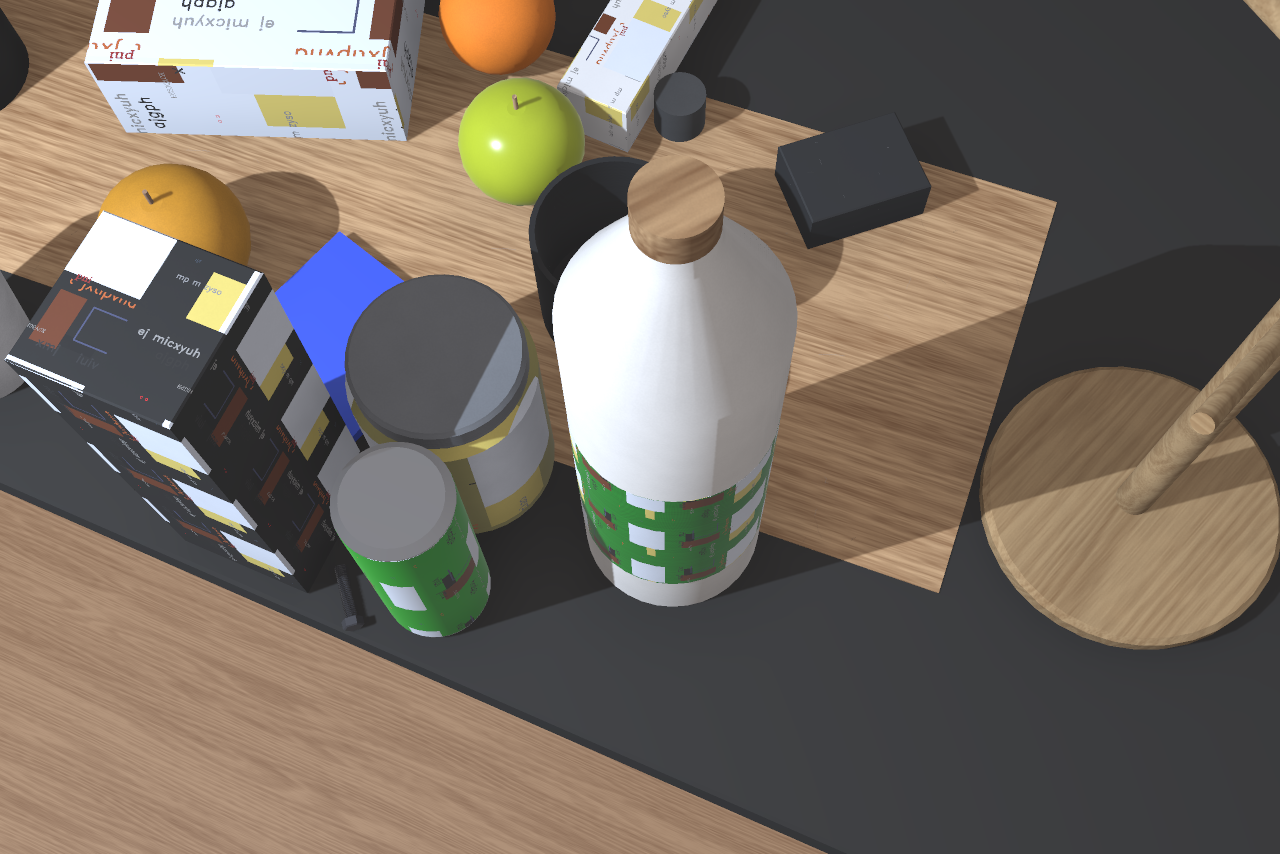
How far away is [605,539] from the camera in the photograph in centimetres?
64.9

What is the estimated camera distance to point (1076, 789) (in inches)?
26.38

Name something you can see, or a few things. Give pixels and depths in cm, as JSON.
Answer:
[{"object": "box", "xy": [851, 180], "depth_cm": 76.6}, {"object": "bottle", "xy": [674, 384], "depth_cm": 48.1}]

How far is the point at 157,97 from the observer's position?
0.787 meters

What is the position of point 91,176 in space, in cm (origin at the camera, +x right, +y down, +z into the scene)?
(-31.3, -14.3, 81.0)

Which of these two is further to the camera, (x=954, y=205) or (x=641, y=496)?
(x=954, y=205)

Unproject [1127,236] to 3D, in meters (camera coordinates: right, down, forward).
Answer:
(0.269, -0.105, 0.784)

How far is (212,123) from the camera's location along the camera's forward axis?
80.8 cm

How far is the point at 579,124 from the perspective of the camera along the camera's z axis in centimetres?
76.5

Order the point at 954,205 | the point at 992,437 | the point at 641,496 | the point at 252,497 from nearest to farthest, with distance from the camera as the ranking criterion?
the point at 641,496 < the point at 252,497 < the point at 992,437 < the point at 954,205

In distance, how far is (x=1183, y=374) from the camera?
75.1cm

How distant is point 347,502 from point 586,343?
15.6cm

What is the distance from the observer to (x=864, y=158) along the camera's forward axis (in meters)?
0.771

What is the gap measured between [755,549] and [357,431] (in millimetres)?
215

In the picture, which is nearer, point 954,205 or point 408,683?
point 954,205

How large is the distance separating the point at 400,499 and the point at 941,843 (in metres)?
0.299

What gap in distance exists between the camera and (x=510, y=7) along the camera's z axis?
78.1cm

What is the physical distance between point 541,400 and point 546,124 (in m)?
0.171
